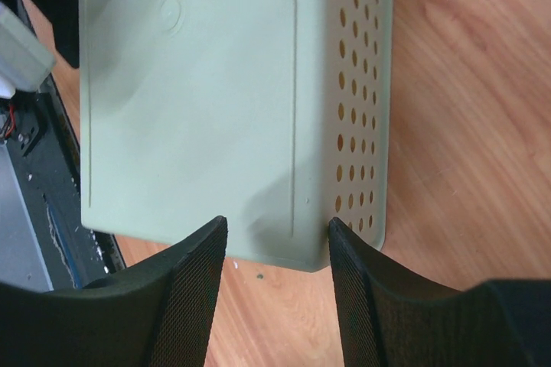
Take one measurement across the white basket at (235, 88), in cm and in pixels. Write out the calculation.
True size: about 20.5 cm
Edge pixels: (81, 135), (388, 135)
Apparent size = 388 - 81 = 307 px
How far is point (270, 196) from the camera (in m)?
0.152
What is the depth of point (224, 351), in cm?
28.2
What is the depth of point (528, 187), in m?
0.172
